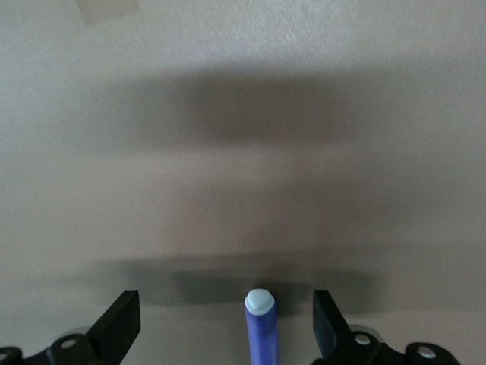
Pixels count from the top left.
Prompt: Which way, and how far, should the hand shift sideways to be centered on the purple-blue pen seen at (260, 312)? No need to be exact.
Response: I'd say 2 centimeters right.

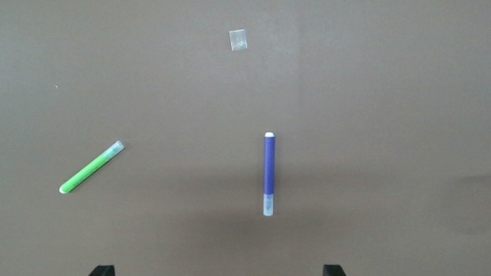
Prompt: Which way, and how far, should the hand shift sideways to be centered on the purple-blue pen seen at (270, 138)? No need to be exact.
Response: I'd say 5 centimeters right.

